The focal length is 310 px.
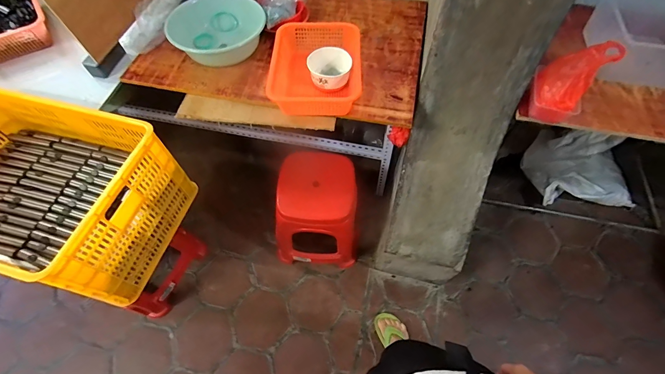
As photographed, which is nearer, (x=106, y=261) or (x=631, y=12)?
(x=106, y=261)

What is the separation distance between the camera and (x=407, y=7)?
114.5 centimetres

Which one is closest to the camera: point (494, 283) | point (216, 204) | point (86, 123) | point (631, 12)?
point (86, 123)

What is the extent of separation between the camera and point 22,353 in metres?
1.141

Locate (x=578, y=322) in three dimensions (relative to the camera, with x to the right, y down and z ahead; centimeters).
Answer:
(96.0, 52.8, 120.6)

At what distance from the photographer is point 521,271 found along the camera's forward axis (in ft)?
4.301

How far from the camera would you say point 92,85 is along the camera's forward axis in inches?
37.72

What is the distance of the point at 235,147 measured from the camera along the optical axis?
1.566 m

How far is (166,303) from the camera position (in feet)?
3.867

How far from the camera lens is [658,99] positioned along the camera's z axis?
89.0 centimetres

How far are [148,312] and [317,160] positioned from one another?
34.82 inches

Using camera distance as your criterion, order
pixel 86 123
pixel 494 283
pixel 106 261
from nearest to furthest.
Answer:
pixel 106 261 → pixel 86 123 → pixel 494 283

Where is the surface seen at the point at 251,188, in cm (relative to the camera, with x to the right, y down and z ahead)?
(-41.0, 0.9, 155.9)

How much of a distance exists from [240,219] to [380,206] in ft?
2.196

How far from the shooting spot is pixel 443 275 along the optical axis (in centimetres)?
113.6

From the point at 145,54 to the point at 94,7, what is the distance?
0.585 ft

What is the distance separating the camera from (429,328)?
1.210 metres

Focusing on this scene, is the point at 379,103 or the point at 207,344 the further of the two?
the point at 207,344

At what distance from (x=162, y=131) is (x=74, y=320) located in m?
0.845

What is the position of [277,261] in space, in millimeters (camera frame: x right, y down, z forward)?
(-246, 333, 1371)

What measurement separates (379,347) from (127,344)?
96.7 cm

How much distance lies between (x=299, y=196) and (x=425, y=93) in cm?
51.1

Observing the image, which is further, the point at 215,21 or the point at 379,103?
the point at 215,21
